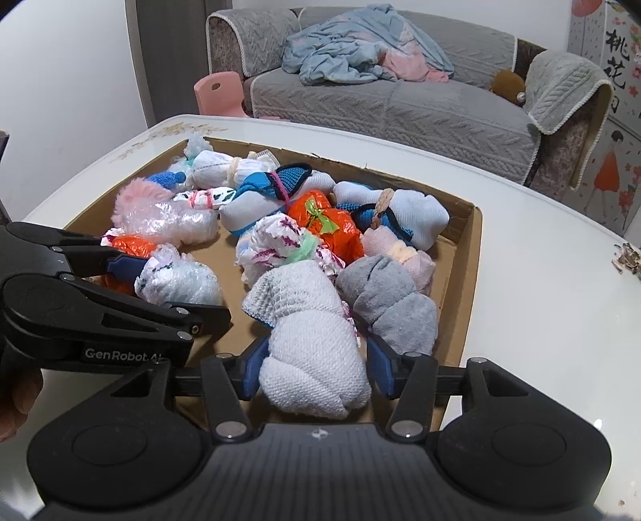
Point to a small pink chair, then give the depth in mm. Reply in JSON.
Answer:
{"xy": [218, 94], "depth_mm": 967}

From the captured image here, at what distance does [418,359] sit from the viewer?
3.76 inches

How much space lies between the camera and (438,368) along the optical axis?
3.45 inches

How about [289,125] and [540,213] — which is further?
[289,125]

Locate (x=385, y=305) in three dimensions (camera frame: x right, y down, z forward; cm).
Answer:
(3.7, 1.7, 16.0)

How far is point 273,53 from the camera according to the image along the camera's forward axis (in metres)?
1.128

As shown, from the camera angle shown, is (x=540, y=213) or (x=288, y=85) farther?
(x=288, y=85)

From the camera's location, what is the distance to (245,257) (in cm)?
19.0

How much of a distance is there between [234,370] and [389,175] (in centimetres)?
21.0

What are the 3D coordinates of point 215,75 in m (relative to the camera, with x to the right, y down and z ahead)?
(-0.401, -0.775, 0.926)

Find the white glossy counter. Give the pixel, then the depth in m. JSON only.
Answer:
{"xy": [541, 261], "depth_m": 0.241}

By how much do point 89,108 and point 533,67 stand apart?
6.411 feet

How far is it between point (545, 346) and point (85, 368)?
0.283 m

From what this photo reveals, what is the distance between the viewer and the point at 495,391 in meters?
0.075

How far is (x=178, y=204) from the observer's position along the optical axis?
0.775ft

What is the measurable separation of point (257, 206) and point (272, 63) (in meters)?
1.341

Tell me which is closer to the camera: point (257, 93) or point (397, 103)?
point (397, 103)

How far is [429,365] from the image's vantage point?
8.9cm

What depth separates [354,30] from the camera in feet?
3.271
